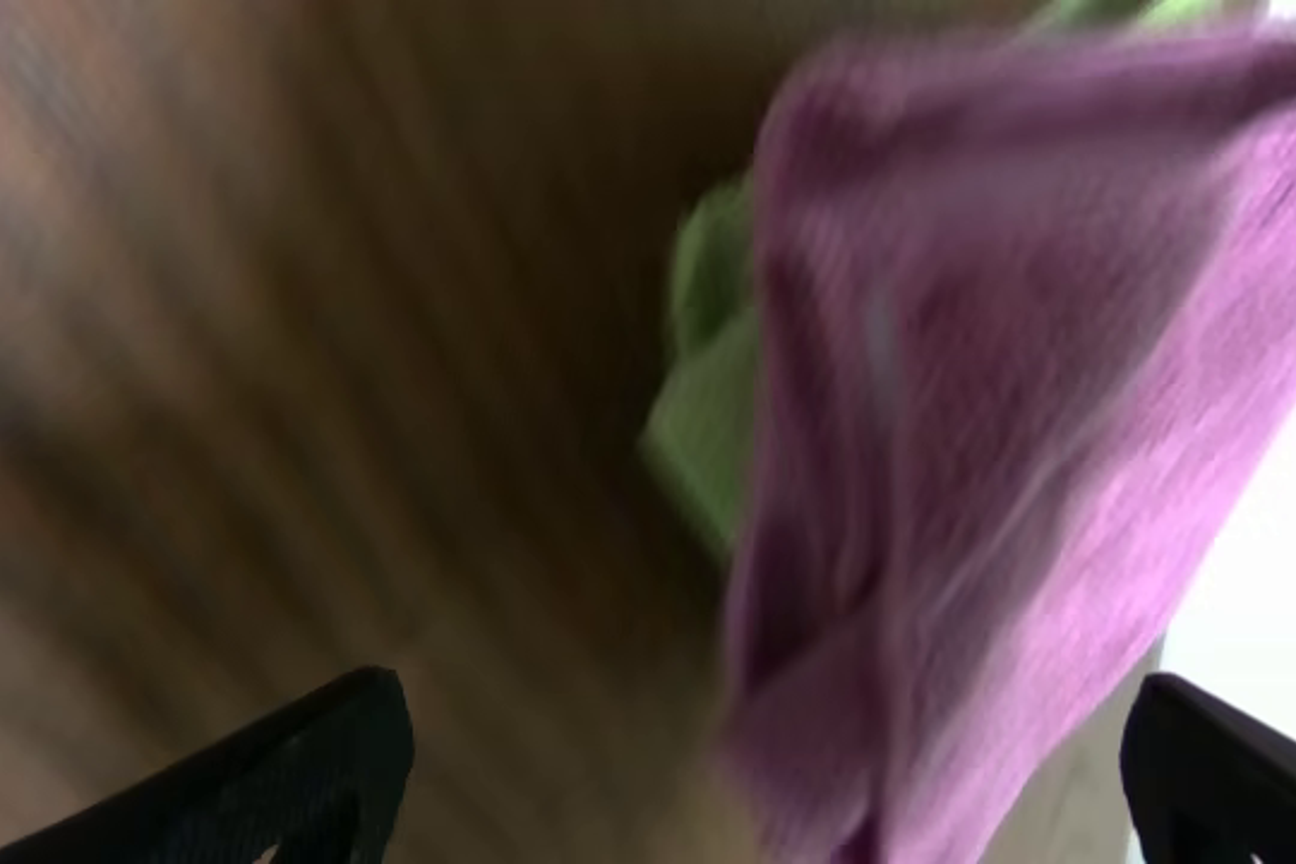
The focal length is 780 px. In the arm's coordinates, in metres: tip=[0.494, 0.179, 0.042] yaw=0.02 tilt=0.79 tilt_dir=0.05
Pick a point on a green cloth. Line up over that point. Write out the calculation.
Green cloth: pixel (697, 440)
Spot straight below the gripper: (538, 545)
Error right in the image ≈ 0.020 m
Error up in the image ≈ 0.018 m
Image right, in the arm's axes = (cos(yaw), sin(yaw)) = (cos(0.02), sin(0.02)) = (1.000, 0.020)
Image up, in the arm's axes = (-sin(yaw), cos(yaw)) = (-0.020, 1.000)
Move = error right × image right + error up × image up = 0.020 × (1.000, 0.020) + 0.018 × (-0.020, 1.000) = (0.020, 0.018) m
Goal = tip + move = (0.494, 0.179) + (0.020, 0.018) = (0.514, 0.197) m
Length of the move = √(0.020² + 0.018²) = 0.027 m
Lined up to begin with (within 0.02 m)? 0.027 ≥ 0.02, so no
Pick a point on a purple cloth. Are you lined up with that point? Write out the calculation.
Purple cloth: pixel (1071, 217)
Spot straight below the gripper: (538, 545)
Error right in the image ≈ 0.053 m
Error up in the image ≈ 0.053 m
Image right, in the arm's axes = (cos(yaw), sin(yaw)) = (cos(0.02), sin(0.02)) = (1.000, 0.020)
Image up, in the arm's axes = (-sin(yaw), cos(yaw)) = (-0.020, 1.000)
Move = error right × image right + error up × image up = 0.053 × (1.000, 0.020) + 0.053 × (-0.020, 1.000) = (0.052, 0.054) m
Goal = tip + move = (0.494, 0.179) + (0.052, 0.054) = (0.546, 0.233) m
Length of the move = √(0.052² + 0.054²) = 0.075 m
Lined up (within 0.02 m)? 0.075 ≥ 0.02, so no
